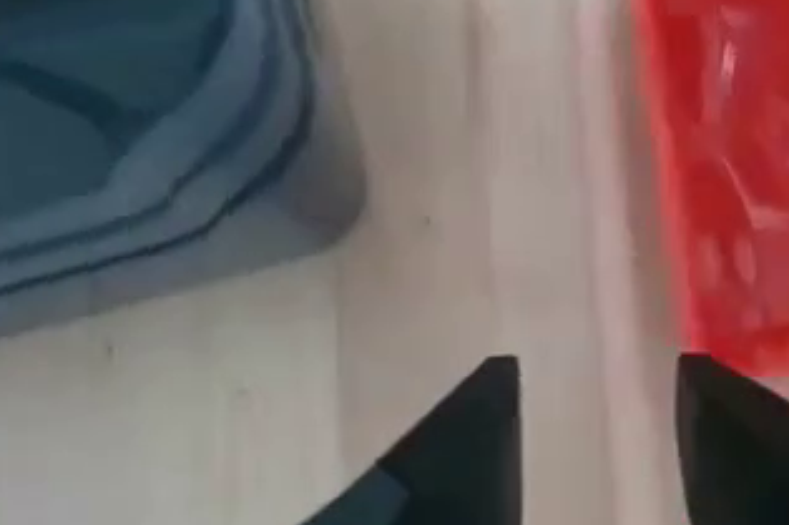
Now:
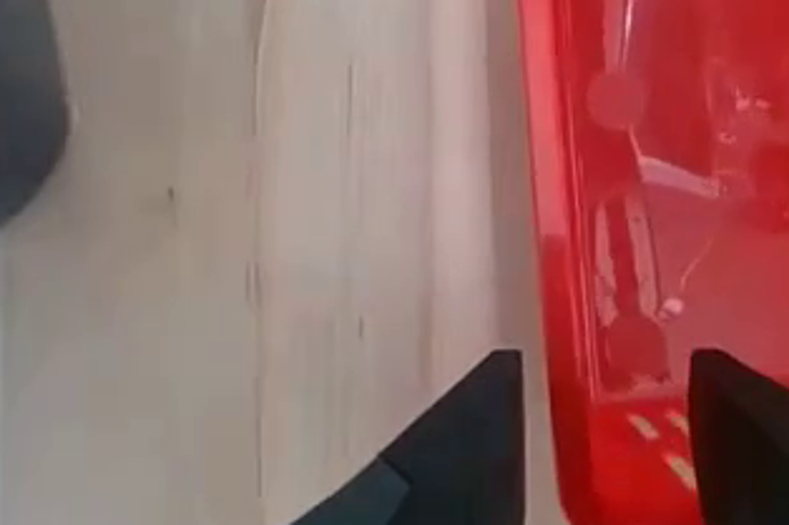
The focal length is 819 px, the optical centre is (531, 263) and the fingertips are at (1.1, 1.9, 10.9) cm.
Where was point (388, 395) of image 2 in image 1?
[572, 345]
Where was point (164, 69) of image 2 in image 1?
[422, 143]
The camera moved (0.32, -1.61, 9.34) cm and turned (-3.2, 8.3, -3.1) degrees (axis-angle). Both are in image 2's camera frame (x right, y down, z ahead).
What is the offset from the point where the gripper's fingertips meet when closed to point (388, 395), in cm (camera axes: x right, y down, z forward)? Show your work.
In image 1: (572, 345)
Lens distortion: small
With the camera's turn undone = (572, 345) rotated by (3.2, -8.3, 3.1) degrees = (450, 298)
Disparity in y = 298 - 395 = -97 px
Pixels from centre = 298 - 263 = 35 px
Depth = (focal length · move down - pixels from centre · move ahead) / disparity = (819 · (-1.61) - 35 · 9.34) / (-97) = (-1318.59 - 326.9) / (-97) = -1645.49 / (-97) = 17.0 cm
Right of the camera = (x - centre x) · depth / focal length = (388 - 531) · 17.0 / 819 = -3.0 cm
Down from the camera = (y - centre y) · depth / focal length = (395 - 263) · 17.0 / 819 = 2.7 cm
Offset = (right, down, depth) - fingertips = (-3.0, 2.7, 17.0) - (1.1, 1.9, 10.9) = (-4.1, 0.8, 6.1) cm
Between the fingers? no
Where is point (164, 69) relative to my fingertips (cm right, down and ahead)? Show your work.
In image 1: (422, 143)
Lens distortion: small
With the camera's turn undone = (422, 143) rotated by (3.2, -8.3, 3.1) degrees = (305, 82)
Disparity in x = 305 - 164 = 141 px
Pixels from centre = 305 - 531 = -226 px
Depth = (focal length · move right - pixels from centre · move ahead) / disparity = (819 · 0.32 - (-226) · 9.34) / 141 = (262.08 - (-2110.84)) / 141 = 2372.92 / 141 = 16.8 cm
Right of the camera = (x - centre x) · depth / focal length = (164 - 531) · 16.8 / 819 = -7.5 cm
Down from the camera = (y - centre y) · depth / focal length = (69 - 263) · 16.8 / 819 = -4.0 cm
Offset = (right, down, depth) - fingertips = (-7.5, -4.0, 16.8) - (1.1, 1.9, 10.9) = (-8.6, -5.9, 5.9) cm
Between the fingers? no
